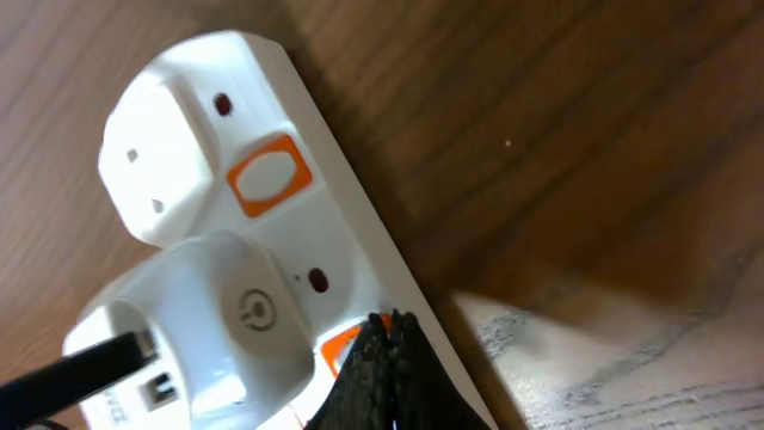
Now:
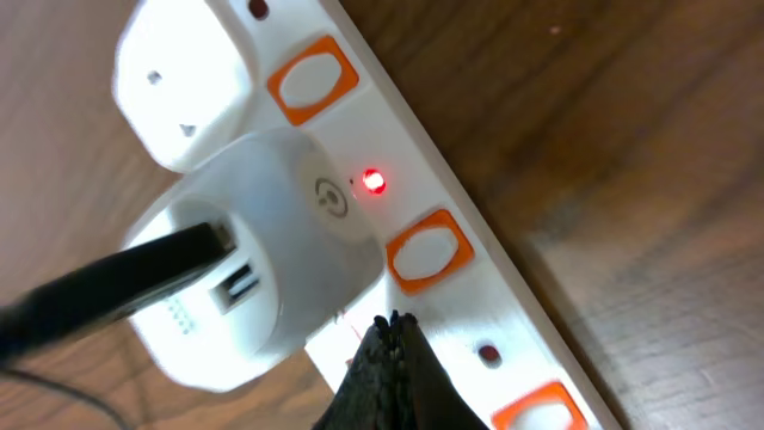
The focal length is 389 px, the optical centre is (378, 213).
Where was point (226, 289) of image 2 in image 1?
[153, 386]
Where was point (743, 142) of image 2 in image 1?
[695, 279]
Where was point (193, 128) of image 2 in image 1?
[162, 205]
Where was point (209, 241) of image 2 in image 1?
[129, 352]
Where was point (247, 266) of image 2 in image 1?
[167, 376]
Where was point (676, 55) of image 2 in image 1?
[627, 183]
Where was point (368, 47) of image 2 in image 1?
[332, 139]
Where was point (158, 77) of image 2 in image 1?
[136, 155]
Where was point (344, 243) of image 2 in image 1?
[262, 360]
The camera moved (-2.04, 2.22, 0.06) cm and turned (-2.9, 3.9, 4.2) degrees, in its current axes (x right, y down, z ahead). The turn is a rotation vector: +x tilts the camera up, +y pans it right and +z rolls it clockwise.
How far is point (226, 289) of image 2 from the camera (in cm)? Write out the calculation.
In image 1: (153, 386)
Lens distortion: small
With the camera's turn undone = (153, 386) rotated by (2.9, -3.9, -4.2) degrees = (135, 387)
Shift in y = 387 - 289 = 98 px
Pixels from centre = 387 - 213 = 174 px
Depth = (focal length × move down - pixels from centre × move ahead) / shift = (389 × 2.22 - 174 × 0.06) / 98 = (863.58 - 10.44) / 98 = 853.14 / 98 = 8.7 cm
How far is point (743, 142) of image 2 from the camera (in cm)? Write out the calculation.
In image 1: (695, 279)
Lens distortion: small
With the camera's turn undone = (695, 279) rotated by (2.9, -3.9, -4.2) degrees = (655, 235)
Shift in y = 235 - 142 = 93 px
Pixels from centre = 235 - 213 = 22 px
Depth = (focal length × move down - pixels from centre × move ahead) / shift = (389 × 2.22 - 22 × 0.06) / 93 = (863.58 - 1.32) / 93 = 862.26 / 93 = 9.3 cm
